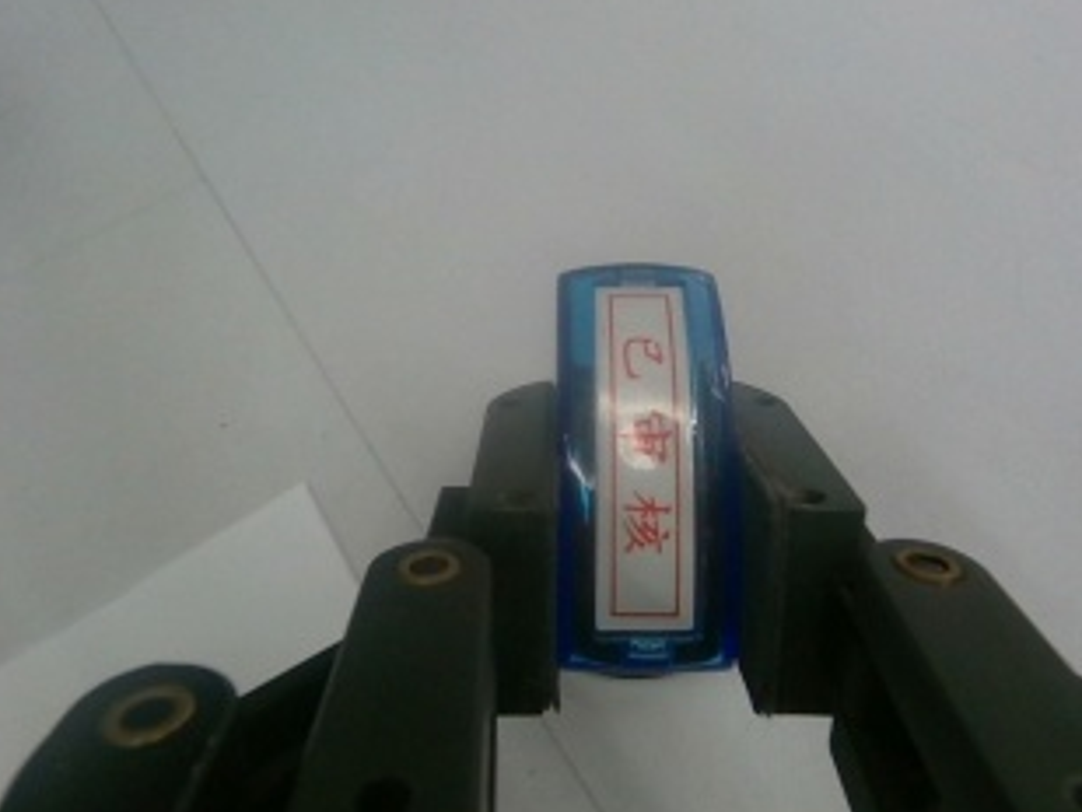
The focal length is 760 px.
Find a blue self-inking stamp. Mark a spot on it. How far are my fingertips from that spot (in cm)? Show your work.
Where the fingertips would meet: at (622, 445), depth ≈ 11.2 cm
Blue self-inking stamp: at (649, 477), depth ≈ 9.0 cm
Forward = object depth - fingertip depth = 9.0 - 11.2 = -2.2 cm
Right of the fingertips ≈ 0.1 cm
Down from the fingertips ≈ 0.2 cm
Straight-line distance = √(forward² + right² + down²) = √((-2.2)² + 0.1² + 0.2²) = 2.2 cm
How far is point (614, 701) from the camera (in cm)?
16.1
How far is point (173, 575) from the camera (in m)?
0.17
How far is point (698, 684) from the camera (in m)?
0.16
